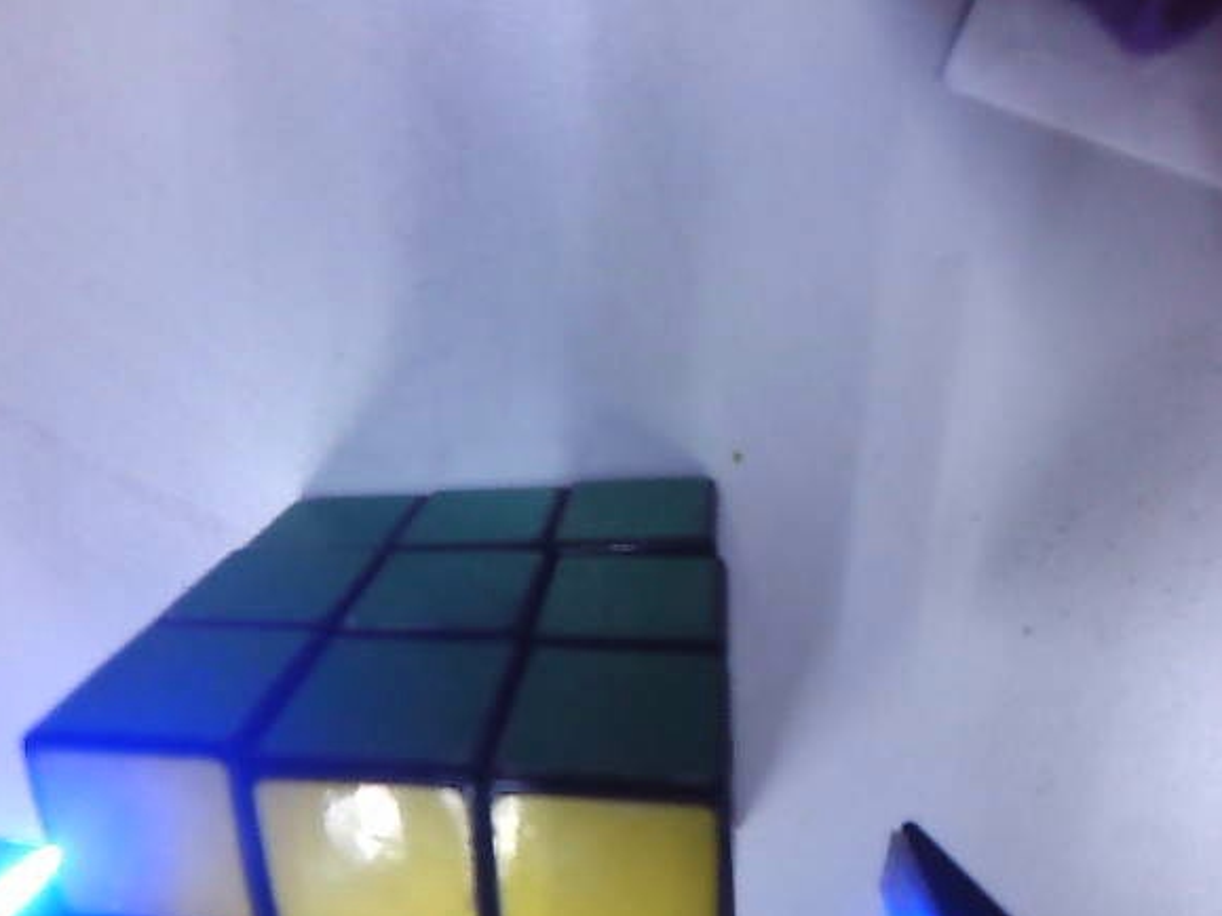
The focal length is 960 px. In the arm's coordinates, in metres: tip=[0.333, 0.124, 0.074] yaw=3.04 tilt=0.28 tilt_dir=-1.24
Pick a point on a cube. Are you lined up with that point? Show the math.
Cube: at (136, 754)
Going straight down, the gripper lands at: (519, 841)
Error right in the picture ≈ -0.028 m
Error up in the picture ≈ 0.017 m
Picture right, in the arm's axes = (cos(yaw), sin(yaw)) = (cos(3.04), sin(3.04)) = (-0.995, 0.101)
Picture up, in the arm's axes = (-sin(yaw), cos(yaw)) = (-0.101, -0.995)
Move = error right × picture right + error up × picture up = -0.028 × (-0.995, 0.101) + 0.017 × (-0.101, -0.995) = (0.026, -0.020) m
Goal = tip + move = (0.333, 0.124) + (0.026, -0.020) = (0.359, 0.104) m
Length of the move = √(0.026² + (-0.020)²) = 0.033 m
Lined up (within 0.02 m)? 0.033 ≥ 0.02, so no
